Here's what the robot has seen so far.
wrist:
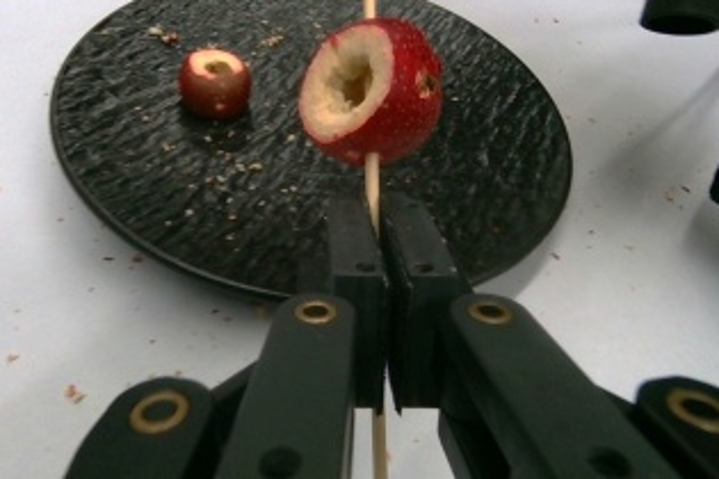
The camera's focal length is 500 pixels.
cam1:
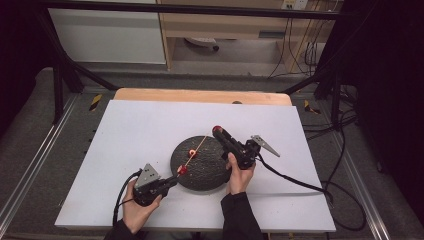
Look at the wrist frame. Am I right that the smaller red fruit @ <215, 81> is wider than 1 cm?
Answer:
Yes
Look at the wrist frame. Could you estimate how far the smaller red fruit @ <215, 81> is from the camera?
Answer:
19.4 cm or so.
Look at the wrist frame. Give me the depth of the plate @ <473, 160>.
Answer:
20.4 cm, roughly.
